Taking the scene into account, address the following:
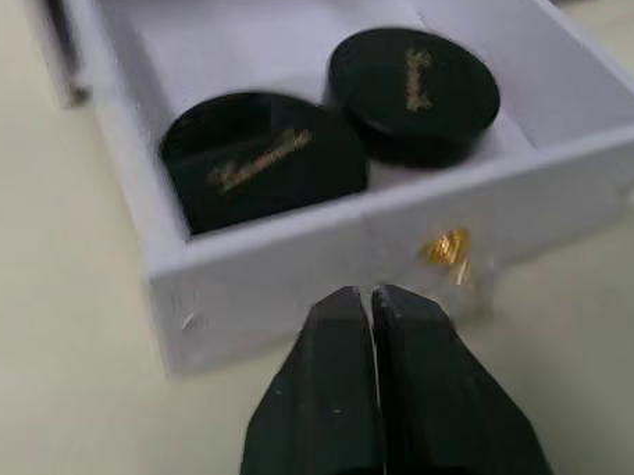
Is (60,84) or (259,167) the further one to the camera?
(60,84)

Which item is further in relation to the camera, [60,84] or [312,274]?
[60,84]

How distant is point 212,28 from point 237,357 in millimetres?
135

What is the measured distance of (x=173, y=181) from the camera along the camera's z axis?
13.5cm

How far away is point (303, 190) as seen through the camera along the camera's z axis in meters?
0.14

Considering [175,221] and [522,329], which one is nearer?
[175,221]

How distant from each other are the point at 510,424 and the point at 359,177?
0.283ft

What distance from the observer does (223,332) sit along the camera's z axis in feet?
0.43

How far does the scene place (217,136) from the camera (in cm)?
14.7

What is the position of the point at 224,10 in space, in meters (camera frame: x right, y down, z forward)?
(-0.037, -0.091, 0.223)

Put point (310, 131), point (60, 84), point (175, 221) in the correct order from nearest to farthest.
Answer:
point (175, 221) < point (310, 131) < point (60, 84)

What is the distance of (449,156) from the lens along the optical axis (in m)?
0.16

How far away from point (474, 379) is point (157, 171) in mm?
80

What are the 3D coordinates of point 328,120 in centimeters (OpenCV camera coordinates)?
(0.3, -3.2, 15.2)

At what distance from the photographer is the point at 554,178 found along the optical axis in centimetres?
14.3

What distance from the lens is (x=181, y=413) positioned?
132 millimetres

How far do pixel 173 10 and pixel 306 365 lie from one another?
191mm

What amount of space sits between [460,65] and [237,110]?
0.07 m

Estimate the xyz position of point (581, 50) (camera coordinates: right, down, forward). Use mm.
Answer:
(81, -57, 170)

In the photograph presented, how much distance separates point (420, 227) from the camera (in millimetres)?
131

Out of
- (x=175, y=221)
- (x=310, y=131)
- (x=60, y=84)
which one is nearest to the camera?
(x=175, y=221)

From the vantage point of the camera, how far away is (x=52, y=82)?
0.21 metres

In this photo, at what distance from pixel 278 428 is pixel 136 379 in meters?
0.09
